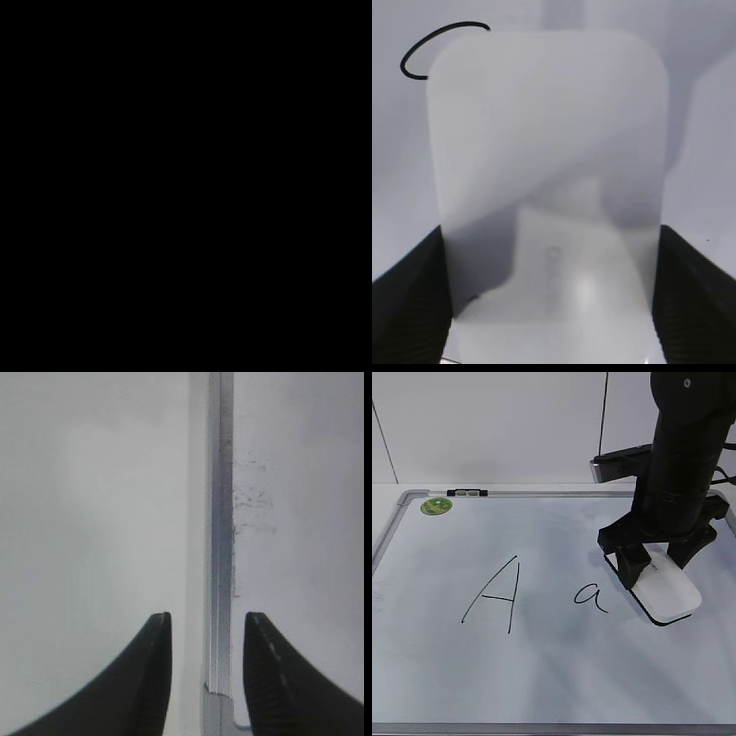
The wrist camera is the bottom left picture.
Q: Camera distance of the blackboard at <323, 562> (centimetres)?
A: 28.8cm
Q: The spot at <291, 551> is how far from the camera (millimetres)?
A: 286mm
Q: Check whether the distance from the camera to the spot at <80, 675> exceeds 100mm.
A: yes
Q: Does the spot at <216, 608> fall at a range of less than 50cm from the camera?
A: yes
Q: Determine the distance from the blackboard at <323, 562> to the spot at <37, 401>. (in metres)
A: 0.249m
